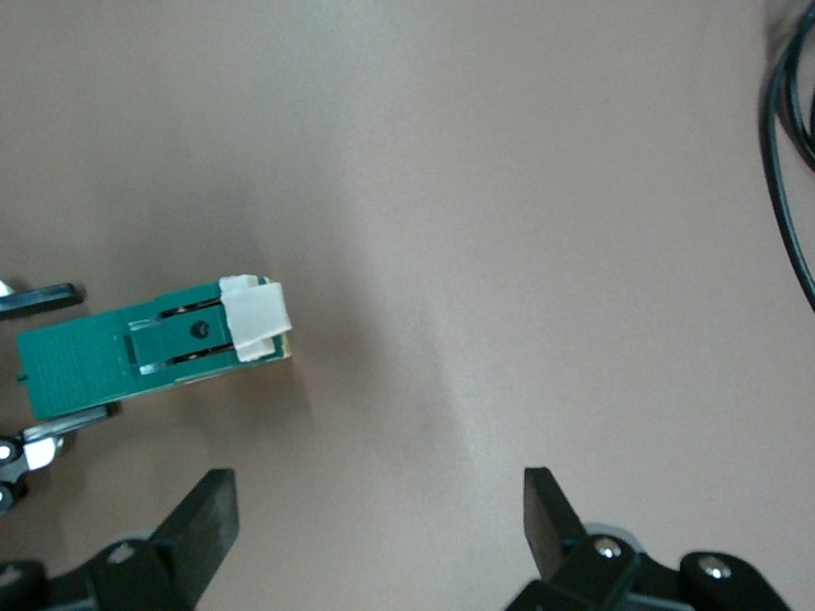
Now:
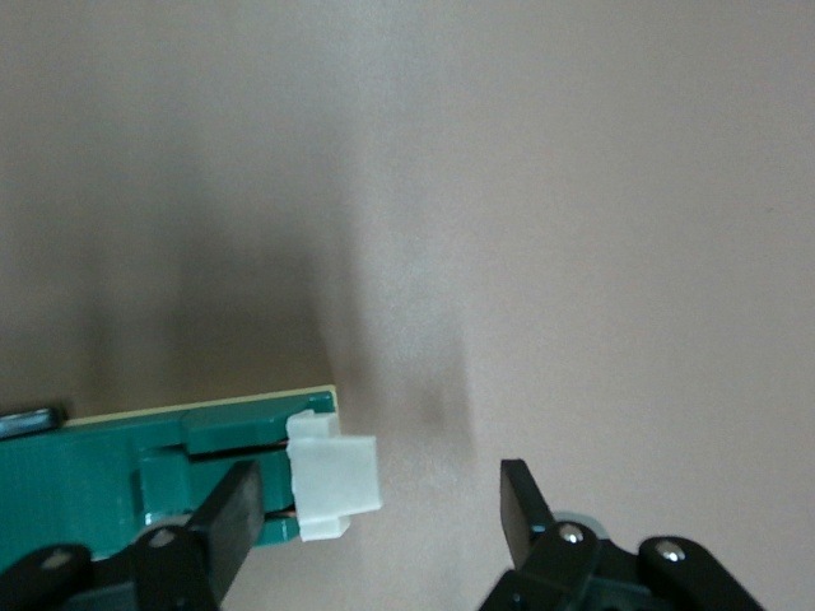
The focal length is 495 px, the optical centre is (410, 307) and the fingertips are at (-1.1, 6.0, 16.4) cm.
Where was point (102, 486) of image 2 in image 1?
[108, 351]
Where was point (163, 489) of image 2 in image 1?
[148, 348]
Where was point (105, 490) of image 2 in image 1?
[110, 353]
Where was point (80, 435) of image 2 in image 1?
[91, 318]
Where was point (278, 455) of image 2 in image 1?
[217, 306]
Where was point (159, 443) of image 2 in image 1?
[142, 317]
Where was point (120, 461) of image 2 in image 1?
[117, 332]
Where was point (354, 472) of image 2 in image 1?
[267, 307]
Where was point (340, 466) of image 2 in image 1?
[257, 304]
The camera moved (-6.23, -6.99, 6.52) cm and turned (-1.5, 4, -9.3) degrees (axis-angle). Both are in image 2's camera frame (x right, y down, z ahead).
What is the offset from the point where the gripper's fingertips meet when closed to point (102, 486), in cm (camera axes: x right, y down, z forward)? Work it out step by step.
In image 1: (108, 351)
Lens distortion: small
With the camera's turn undone = (108, 351) rotated by (1.5, -4, 9.3) degrees = (56, 285)
Disparity in y = 285 - 486 = -201 px
Pixels from centre = 285 - 307 = -22 px
Depth = (focal length * move down - pixels from centre * move ahead) / disparity = (495 * (-6.99) - (-22) * 6.52) / (-201) = (-3460.05 - (-143.44)) / (-201) = -3316.61 / (-201) = 16.5 cm
Right of the camera: about -10.4 cm
Down from the camera: about 6.1 cm
Offset = (right, down, depth) - fingertips = (-10.4, 6.1, 16.5) - (-1.1, 6.0, 16.4) = (-9.3, 0.1, 0.1) cm
If I closed now, would that point be between the fingertips? no
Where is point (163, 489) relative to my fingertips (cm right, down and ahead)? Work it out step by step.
In image 1: (148, 348)
Lens distortion: small
With the camera's turn undone = (148, 348) rotated by (1.5, -4, 9.3) degrees = (100, 289)
Disparity in y = 289 - 489 = -200 px
Pixels from centre = 289 - 307 = -18 px
Depth = (focal length * move down - pixels from centre * move ahead) / disparity = (495 * (-6.99) - (-18) * 6.52) / (-200) = (-3460.05 - (-117.36)) / (-200) = -3342.69 / (-200) = 16.7 cm
Right of the camera = (x - centre x) * depth / focal length = (163 - 410) * 16.7 / 495 = -8.3 cm
Down from the camera = (y - centre y) * depth / focal length = (489 - 307) * 16.7 / 495 = 6.1 cm
Offset = (right, down, depth) - fingertips = (-8.3, 6.1, 16.7) - (-1.1, 6.0, 16.4) = (-7.2, 0.1, 0.3) cm
If I closed now, would that point be between the fingertips? no
